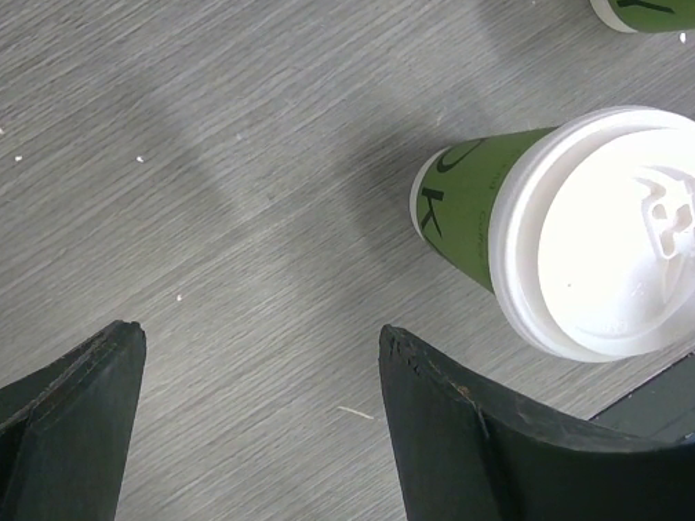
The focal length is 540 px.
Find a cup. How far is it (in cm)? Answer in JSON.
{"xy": [578, 219], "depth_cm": 17.6}
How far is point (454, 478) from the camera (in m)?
0.091
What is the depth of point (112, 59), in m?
0.250
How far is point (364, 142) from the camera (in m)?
0.282
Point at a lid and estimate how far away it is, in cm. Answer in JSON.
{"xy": [623, 257], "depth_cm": 18.2}
